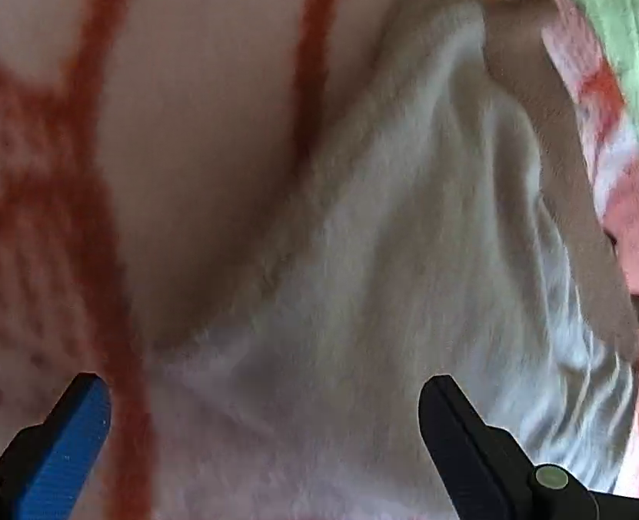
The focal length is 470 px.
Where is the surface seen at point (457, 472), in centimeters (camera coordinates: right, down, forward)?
(3.1, 4.5, 9.2)

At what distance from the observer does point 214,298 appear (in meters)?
0.15

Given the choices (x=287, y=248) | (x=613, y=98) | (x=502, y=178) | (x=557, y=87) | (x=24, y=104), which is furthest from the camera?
(x=613, y=98)

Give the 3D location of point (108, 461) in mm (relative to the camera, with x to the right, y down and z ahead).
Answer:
(-61, 60, 122)

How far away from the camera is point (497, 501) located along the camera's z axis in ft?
0.24

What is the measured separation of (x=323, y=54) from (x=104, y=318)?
137 mm

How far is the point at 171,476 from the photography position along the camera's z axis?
0.13 metres

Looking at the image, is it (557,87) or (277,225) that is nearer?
(277,225)

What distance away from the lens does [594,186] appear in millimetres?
399

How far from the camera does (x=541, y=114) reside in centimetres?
27.3

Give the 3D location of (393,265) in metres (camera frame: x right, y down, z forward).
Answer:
(0.027, 0.002, 0.173)

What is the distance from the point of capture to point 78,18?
0.12 m

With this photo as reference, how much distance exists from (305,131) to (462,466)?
0.449 feet

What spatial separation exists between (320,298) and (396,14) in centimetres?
15.5

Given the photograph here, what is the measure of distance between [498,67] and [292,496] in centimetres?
25.1

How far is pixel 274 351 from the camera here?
147 mm

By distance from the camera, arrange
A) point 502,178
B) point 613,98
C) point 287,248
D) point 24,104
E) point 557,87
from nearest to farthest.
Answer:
point 24,104, point 287,248, point 502,178, point 557,87, point 613,98

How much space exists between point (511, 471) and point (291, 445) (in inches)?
3.97

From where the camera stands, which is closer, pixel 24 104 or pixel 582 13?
pixel 24 104

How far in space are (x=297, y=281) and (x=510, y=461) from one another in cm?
8.5

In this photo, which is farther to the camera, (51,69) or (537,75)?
(537,75)

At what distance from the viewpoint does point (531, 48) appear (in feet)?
0.86

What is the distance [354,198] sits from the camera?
16.3 cm
